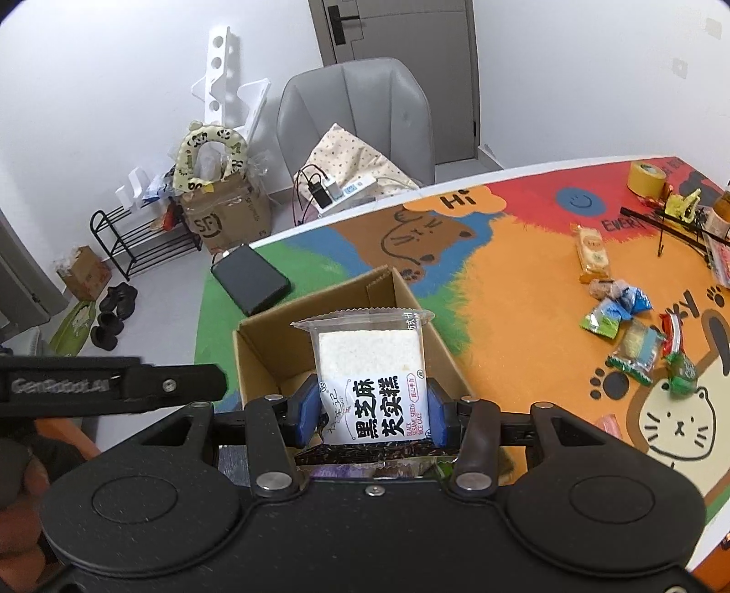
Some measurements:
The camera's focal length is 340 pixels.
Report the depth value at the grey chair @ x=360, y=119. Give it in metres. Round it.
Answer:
about 0.97m
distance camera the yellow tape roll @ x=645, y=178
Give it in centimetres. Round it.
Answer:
about 46cm
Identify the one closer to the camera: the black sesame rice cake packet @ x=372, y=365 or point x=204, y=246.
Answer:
the black sesame rice cake packet @ x=372, y=365
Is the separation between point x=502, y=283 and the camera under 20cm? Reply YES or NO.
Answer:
NO
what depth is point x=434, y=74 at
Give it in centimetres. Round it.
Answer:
about 163cm
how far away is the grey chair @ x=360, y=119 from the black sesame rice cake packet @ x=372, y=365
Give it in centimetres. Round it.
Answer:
about 103cm
